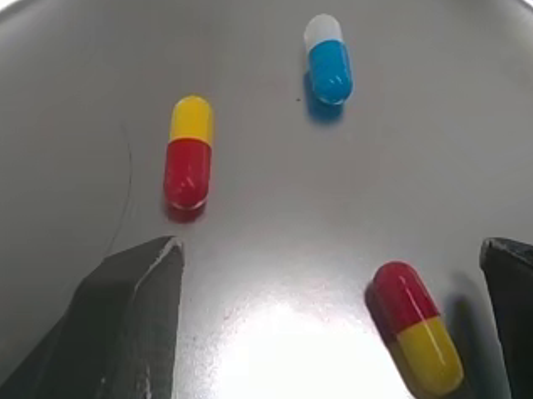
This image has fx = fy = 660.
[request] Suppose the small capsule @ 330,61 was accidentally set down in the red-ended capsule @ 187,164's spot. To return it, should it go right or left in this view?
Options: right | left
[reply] right
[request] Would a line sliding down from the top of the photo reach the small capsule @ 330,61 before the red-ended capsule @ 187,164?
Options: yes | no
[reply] yes
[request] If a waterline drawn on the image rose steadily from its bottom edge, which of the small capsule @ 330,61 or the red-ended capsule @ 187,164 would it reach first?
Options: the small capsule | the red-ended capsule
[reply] the red-ended capsule
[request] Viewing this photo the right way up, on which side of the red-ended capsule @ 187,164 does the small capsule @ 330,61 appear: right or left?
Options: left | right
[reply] right
